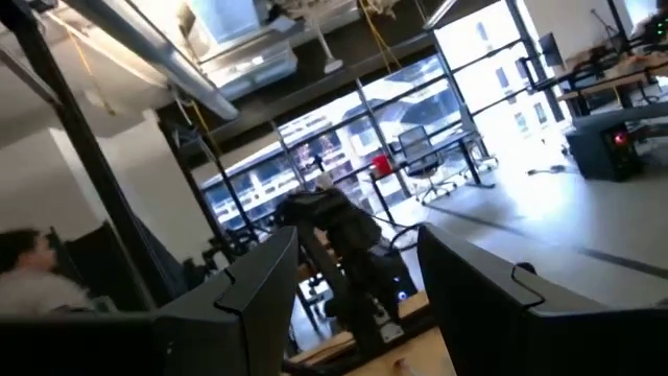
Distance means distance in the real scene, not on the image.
What's the straight distance from the spot at [447, 331] over to the spot at [621, 99]? A rough figure will do.
The distance is about 4.2m.
Relative to the spot at [133, 25], how far back does the spot at [621, 99] sit? A rough figure will do.
It's 0.9m deeper.
How far away does the spot at [266, 16] sit from the point where this was shot? A rough figure will do.
Its depth is about 3.1m.
I want to know how far the spot at [168, 55] is from the camera. A rough figure will do.
Estimated at 2.7m.
distance camera the spot at [342, 103]
A rough figure will do.
Maybe 4.6m.
What's the distance from my viewpoint to the spot at [283, 165]? A rough figure will do.
The spot at [283, 165] sits about 4.6m away.
